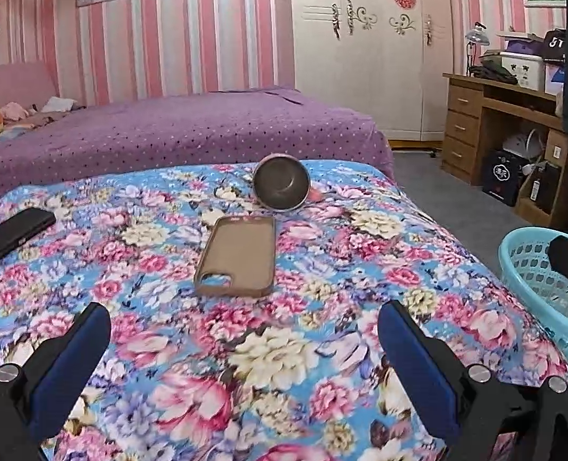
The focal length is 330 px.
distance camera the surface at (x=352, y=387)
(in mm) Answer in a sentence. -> From the lens, the surface at (x=352, y=387) is about 210 millimeters away.
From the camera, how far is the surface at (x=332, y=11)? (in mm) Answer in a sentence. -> The depth of the surface at (x=332, y=11) is 2112 millimeters.
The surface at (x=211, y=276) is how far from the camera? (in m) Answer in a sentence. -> In camera coordinates, the surface at (x=211, y=276) has a depth of 0.321 meters.
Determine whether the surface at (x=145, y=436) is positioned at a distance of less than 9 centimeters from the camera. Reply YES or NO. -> NO.
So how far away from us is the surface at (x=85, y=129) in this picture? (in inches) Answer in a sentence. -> The range from the camera to the surface at (x=85, y=129) is 48.5 inches.
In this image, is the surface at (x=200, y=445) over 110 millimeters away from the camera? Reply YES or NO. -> YES.
